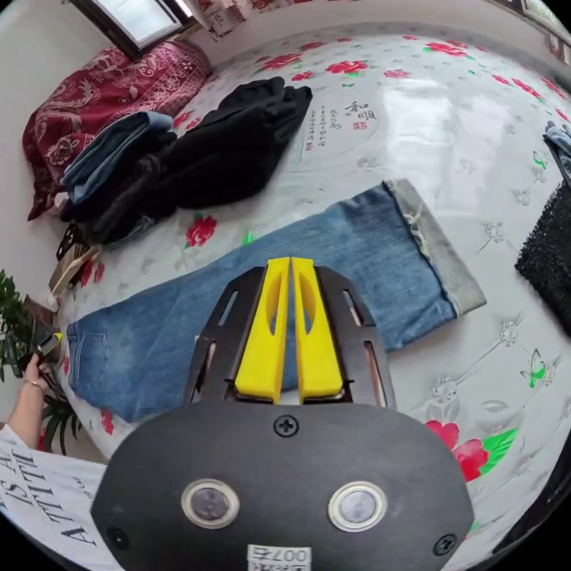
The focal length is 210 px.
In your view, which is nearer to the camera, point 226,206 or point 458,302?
point 458,302

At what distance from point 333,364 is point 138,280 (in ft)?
1.791

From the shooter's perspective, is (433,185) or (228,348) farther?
(433,185)

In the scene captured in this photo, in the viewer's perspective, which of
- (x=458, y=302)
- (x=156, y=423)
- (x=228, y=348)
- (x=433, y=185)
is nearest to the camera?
(x=156, y=423)

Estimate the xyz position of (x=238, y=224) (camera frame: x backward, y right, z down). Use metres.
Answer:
(-0.376, -0.089, -0.115)

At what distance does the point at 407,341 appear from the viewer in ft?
0.709

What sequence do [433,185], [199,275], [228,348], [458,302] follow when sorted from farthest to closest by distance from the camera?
[199,275] > [433,185] > [458,302] > [228,348]

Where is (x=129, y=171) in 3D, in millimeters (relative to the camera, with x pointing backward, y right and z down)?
(-388, -400, -284)

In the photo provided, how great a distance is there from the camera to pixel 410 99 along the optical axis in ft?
1.038

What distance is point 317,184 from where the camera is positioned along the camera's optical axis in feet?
1.105

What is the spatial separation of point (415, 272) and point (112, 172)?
683mm

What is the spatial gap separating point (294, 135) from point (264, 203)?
0.199m

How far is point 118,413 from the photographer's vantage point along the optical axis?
322 millimetres

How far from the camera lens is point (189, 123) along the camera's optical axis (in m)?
0.648

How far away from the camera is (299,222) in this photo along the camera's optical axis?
0.313m

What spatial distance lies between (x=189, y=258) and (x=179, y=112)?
3.241 ft

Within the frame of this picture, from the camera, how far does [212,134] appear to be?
0.289 meters

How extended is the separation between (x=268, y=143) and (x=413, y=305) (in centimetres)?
32.6

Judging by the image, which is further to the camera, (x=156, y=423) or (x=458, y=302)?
(x=458, y=302)

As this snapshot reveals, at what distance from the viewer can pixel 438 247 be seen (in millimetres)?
232

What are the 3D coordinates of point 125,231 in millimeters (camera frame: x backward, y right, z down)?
(-490, -475, -151)

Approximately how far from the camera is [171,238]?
1.453 ft
